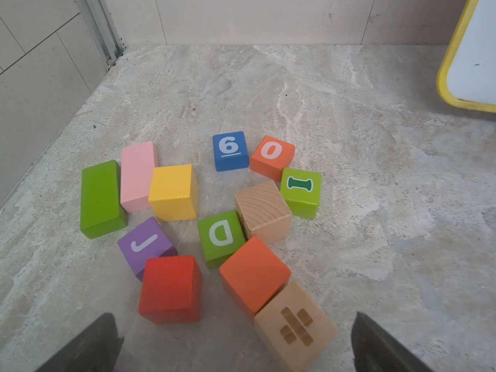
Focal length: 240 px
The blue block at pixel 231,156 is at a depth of 8 in.
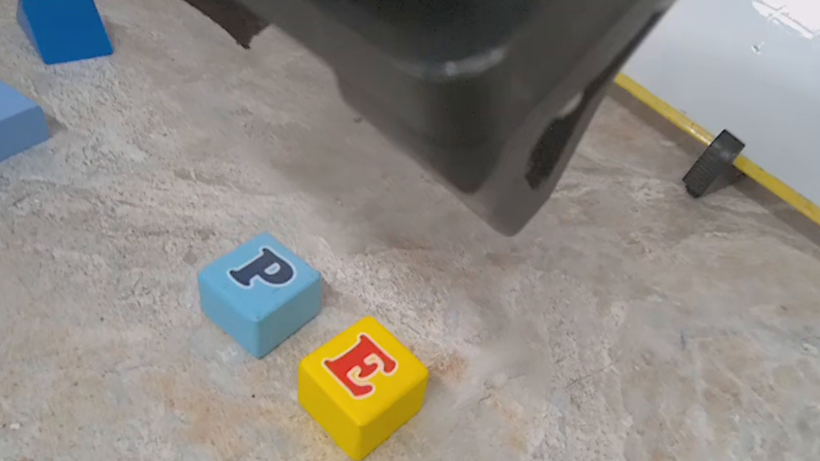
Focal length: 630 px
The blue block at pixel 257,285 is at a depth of 8 in.
